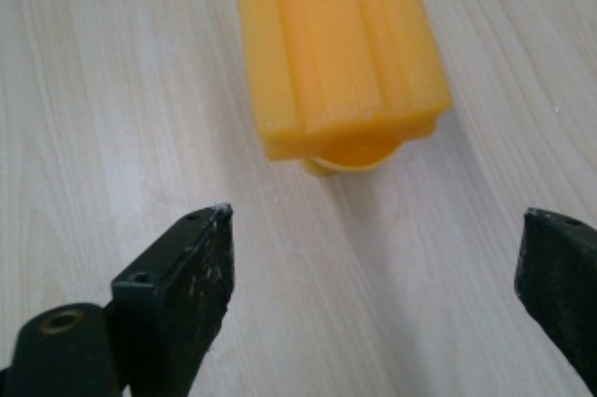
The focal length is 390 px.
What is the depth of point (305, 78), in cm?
14.0
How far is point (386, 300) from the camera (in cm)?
20.5
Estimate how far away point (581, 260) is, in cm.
7.6
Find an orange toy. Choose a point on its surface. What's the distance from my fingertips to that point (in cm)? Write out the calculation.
Where the fingertips would meet: at (367, 221), depth ≈ 11.2 cm
Orange toy: at (343, 67), depth ≈ 14.1 cm
Ahead = object depth - fingertip depth = 14.1 - 11.2 = 2.9 cm
Right of the fingertips ≈ -0.6 cm
Down from the fingertips ≈ -5.3 cm
Straight-line distance = sqrt(ahead^2 + right^2 + down^2) = sqrt(2.9^2 + (-0.6)^2 + (-5.3)^2) = 6.1 cm
